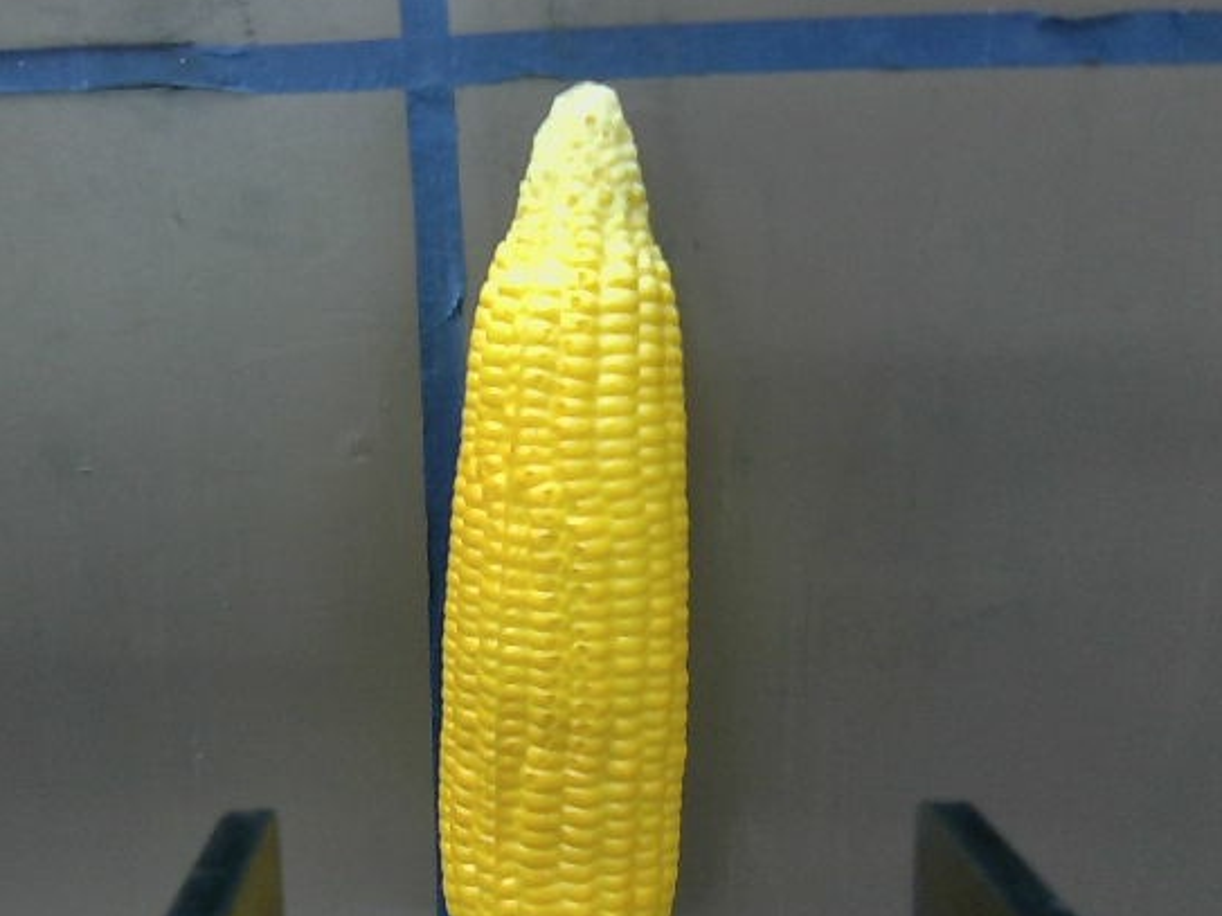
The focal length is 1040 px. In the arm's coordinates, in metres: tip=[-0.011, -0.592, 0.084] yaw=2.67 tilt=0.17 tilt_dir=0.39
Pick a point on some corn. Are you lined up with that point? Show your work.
Corn: at (563, 638)
Spot straight below the gripper: (594, 715)
Error right in the picture ≈ -0.006 m
Error up in the picture ≈ 0.016 m
Picture right, in the arm's axes = (cos(yaw), sin(yaw)) = (cos(2.67), sin(2.67)) = (-0.891, 0.454)
Picture up, in the arm's axes = (-sin(yaw), cos(yaw)) = (-0.454, -0.891)
Move = error right × picture right + error up × picture up = -0.006 × (-0.891, 0.454) + 0.016 × (-0.454, -0.891) = (-0.002, -0.017) m
Goal = tip + move = (-0.011, -0.592) + (-0.002, -0.017) = (-0.013, -0.609) m
Length of the move = √((-0.002)² + (-0.017)²) = 0.017 m
Lined up (within 0.02 m)? 0.017 < 0.02, so yes
